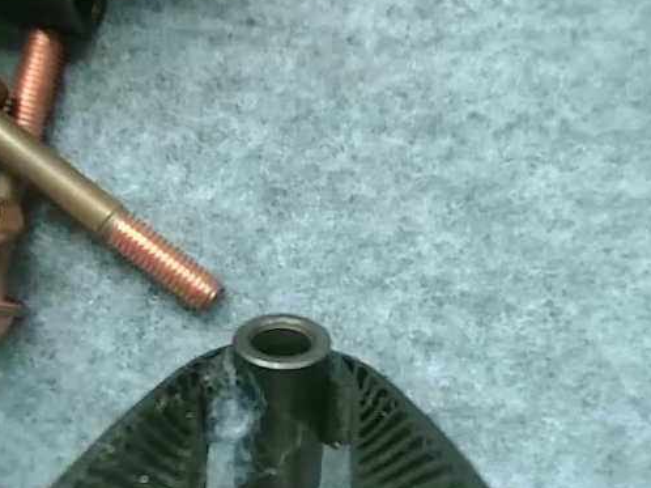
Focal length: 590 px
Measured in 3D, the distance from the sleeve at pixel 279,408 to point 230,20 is 0.09 meters.
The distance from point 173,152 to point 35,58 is 0.04 meters.
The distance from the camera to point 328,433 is 0.11 meters.
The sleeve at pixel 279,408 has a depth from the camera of 0.11 meters.
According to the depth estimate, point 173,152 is 0.14 meters from the camera.
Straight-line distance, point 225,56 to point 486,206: 0.07 meters.
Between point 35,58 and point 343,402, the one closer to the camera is point 343,402.
